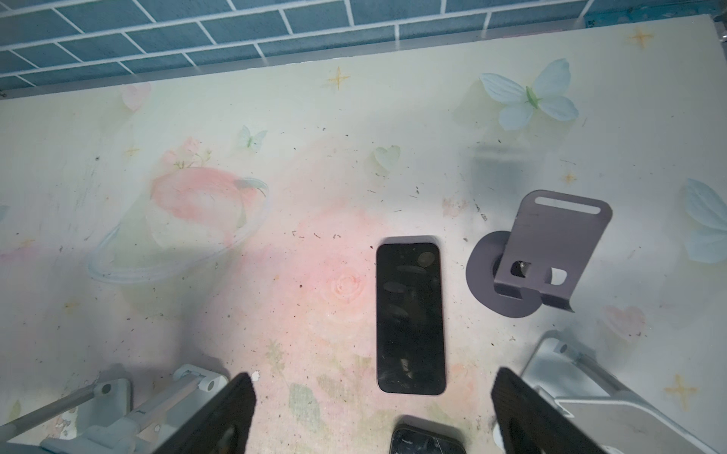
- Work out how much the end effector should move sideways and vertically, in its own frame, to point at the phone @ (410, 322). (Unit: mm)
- Right by 45 mm; down by 110 mm.
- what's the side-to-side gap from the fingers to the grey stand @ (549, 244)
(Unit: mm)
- Right by 143 mm.
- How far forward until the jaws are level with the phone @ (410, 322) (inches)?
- Around 5.6 in.
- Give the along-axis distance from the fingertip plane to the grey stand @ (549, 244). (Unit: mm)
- Around 114 mm.
